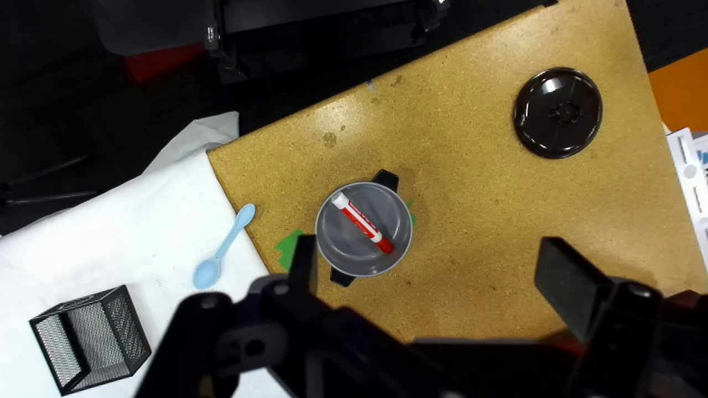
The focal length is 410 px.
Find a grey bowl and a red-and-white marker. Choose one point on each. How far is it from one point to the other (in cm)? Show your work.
Grey bowl: at (337, 244), depth ~ 57.3 cm
Red-and-white marker: at (359, 219), depth ~ 52.2 cm
Gap across the image ~ 4.8 cm
Depth gap = 57.3 - 52.2 = 5.1 cm
Total distance = sqrt(gap across the image**2 + depth gap**2) = sqrt(4.8**2 + 5.1**2) = 7.0 cm
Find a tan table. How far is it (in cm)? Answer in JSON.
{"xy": [470, 182], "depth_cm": 57.0}
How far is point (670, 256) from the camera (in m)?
0.600
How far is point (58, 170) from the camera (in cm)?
127.5
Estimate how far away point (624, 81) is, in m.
0.552
